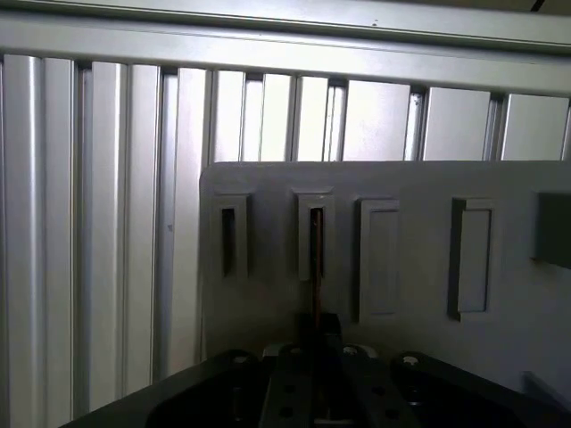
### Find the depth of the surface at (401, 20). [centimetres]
Roughly 16.2 centimetres from the viewpoint.

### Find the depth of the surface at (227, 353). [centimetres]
Roughly 11.4 centimetres from the viewpoint.

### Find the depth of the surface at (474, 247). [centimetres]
Roughly 16.2 centimetres from the viewpoint.

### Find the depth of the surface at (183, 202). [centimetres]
Roughly 16.9 centimetres from the viewpoint.

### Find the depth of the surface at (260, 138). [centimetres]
Roughly 16.7 centimetres from the viewpoint.

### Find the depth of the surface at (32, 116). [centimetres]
Roughly 16.3 centimetres from the viewpoint.

